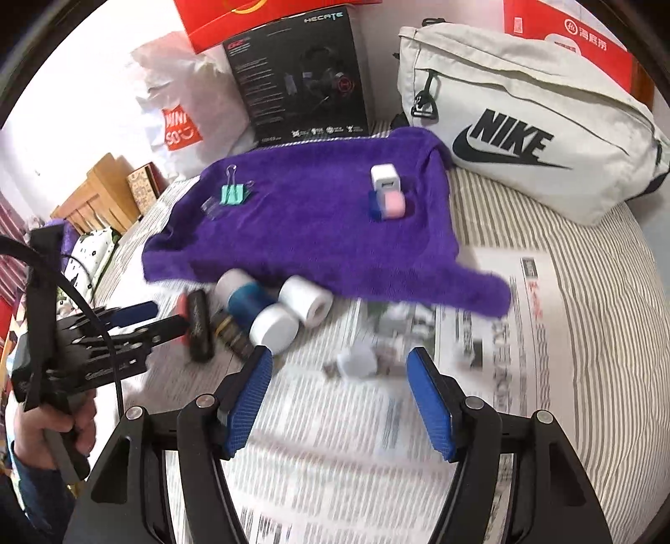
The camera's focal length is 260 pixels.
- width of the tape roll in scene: 3 cm
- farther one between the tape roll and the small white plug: The tape roll
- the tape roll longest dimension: 4 cm
